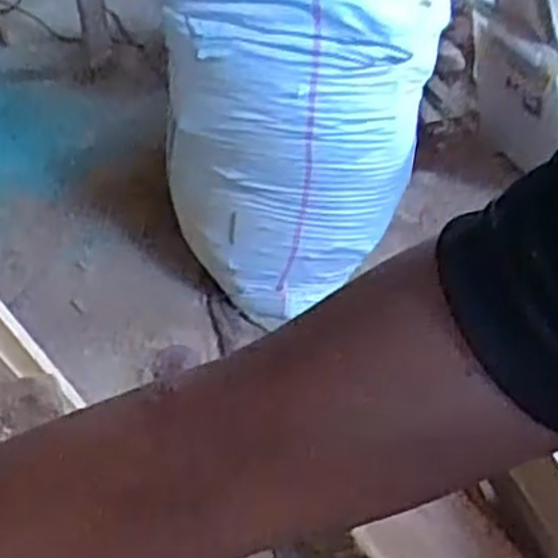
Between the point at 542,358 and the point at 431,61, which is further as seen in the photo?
the point at 431,61

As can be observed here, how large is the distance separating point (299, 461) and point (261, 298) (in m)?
1.301

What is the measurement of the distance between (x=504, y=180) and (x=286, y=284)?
0.502 metres

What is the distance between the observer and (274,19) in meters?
1.307

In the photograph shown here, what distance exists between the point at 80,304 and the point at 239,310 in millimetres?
344

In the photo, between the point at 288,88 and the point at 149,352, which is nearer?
the point at 288,88

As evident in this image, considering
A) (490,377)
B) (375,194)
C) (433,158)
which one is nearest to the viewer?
(490,377)

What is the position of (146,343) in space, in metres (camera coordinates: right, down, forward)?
(-0.240, 0.117, 1.590)

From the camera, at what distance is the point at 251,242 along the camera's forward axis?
155.6 cm

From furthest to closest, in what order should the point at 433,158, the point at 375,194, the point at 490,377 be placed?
the point at 433,158
the point at 375,194
the point at 490,377

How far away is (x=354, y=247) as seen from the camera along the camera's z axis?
1616 mm

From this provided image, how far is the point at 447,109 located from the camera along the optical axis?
201.2cm

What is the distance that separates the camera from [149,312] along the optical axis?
5.377 feet

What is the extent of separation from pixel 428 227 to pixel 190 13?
0.668 m

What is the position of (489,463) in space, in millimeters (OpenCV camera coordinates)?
(71, 63, 305)

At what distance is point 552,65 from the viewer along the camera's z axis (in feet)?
5.046

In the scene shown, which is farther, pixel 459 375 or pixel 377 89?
pixel 377 89

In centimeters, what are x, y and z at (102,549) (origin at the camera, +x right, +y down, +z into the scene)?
(-6.4, 9.9, 31.3)

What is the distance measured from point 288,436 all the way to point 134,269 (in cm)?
148.2

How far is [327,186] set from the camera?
1486 millimetres

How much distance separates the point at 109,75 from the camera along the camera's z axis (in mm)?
1826

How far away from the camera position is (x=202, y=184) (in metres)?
1.526
